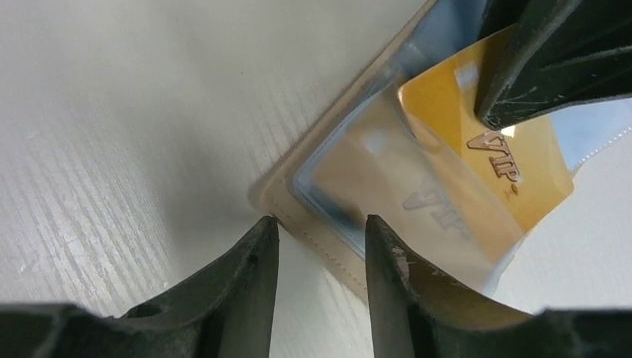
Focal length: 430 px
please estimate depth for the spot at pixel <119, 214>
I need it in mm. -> 144 mm or so.
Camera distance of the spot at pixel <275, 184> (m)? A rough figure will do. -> It's roughly 0.16 m from the lens.
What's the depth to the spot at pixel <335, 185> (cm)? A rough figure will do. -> The spot at pixel <335, 185> sits about 15 cm away.
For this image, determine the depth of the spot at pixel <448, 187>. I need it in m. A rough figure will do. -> The depth is 0.17 m.
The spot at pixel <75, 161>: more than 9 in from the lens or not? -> no
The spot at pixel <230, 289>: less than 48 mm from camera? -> no
